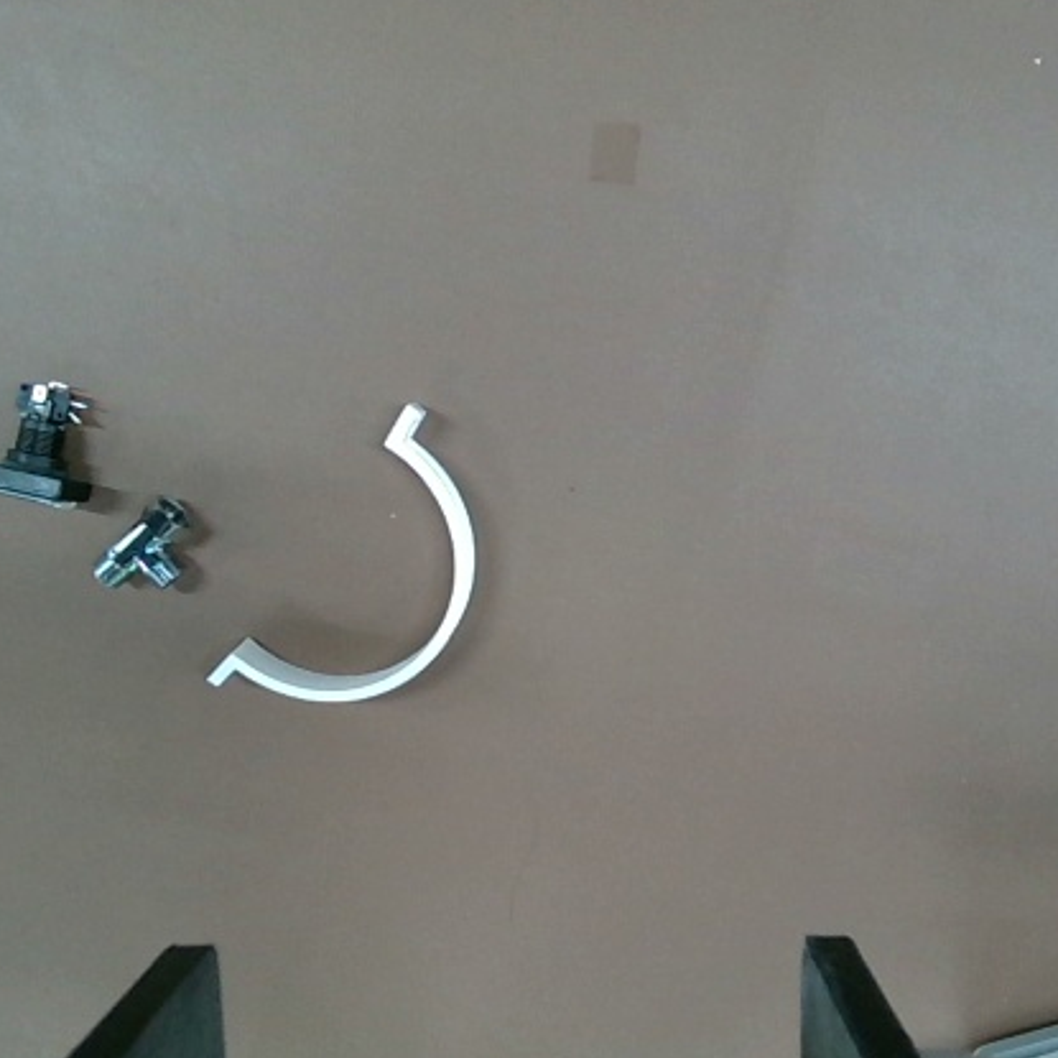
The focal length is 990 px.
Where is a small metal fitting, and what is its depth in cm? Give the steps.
Position in the image: (144, 551)
Edges: (129, 531), (176, 578)
Size in the image = sqrt((176 - 129)^2 + (578 - 531)^2) = 66 px
Physical size ≈ 3.6 cm
Distance from the camera = focal length * physical size / size in the image = 990 * 3.6 / 66 = 54.0 cm
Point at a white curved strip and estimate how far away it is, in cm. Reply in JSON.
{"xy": [251, 661], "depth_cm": 56.1}
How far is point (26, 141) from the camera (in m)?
0.515
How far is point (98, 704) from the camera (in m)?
0.582
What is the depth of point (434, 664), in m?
0.569
